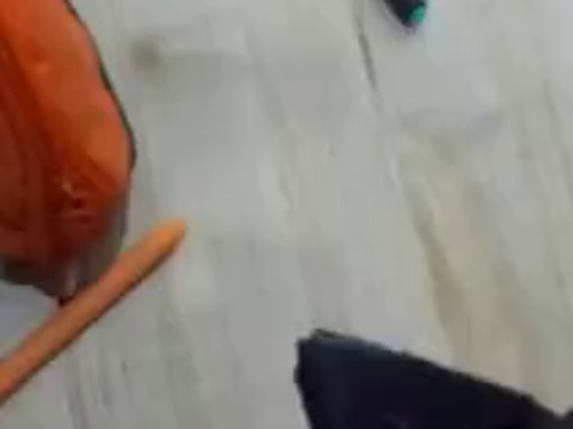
Between the surface at 452,6 and the orange pen seen at 33,351, the distance is 21 cm.
Seen from the camera, of the orange pen seen at 33,351 and the surface at 28,150 the further one is the orange pen seen at 33,351.
The distance between the camera and the surface at 224,115 comes out to 38 cm.
The estimated depth of the surface at 452,6 from the camera is 42 cm.
Weighing the surface at 180,346 against the surface at 517,61 for camera distance, the nearer is the surface at 180,346.
In this image, the depth of the surface at 310,177 is roughly 38 cm.
